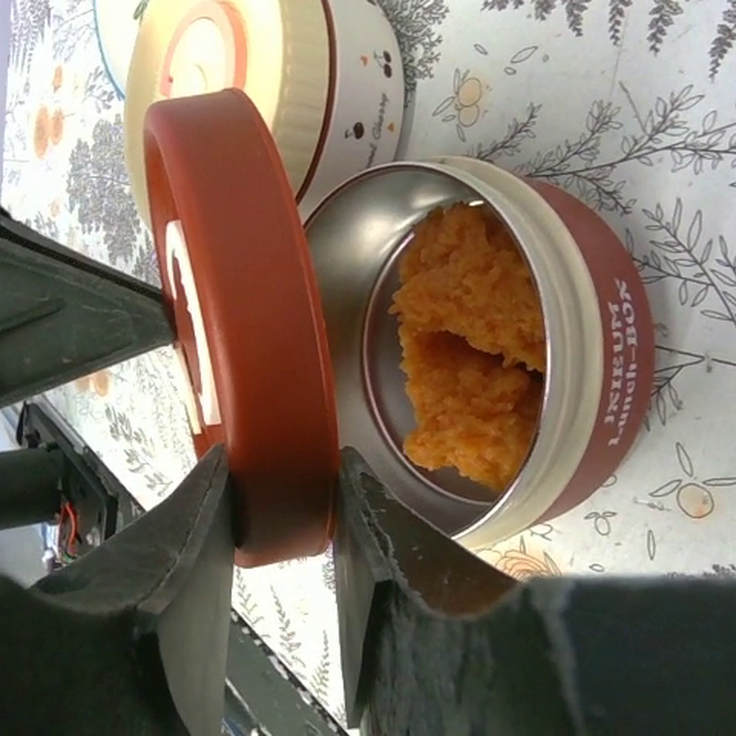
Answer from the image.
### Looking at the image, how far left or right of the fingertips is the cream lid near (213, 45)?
3 cm to the left

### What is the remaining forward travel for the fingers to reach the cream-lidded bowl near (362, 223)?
10 cm

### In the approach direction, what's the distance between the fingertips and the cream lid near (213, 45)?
16 cm

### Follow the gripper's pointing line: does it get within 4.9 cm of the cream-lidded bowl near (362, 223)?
Yes

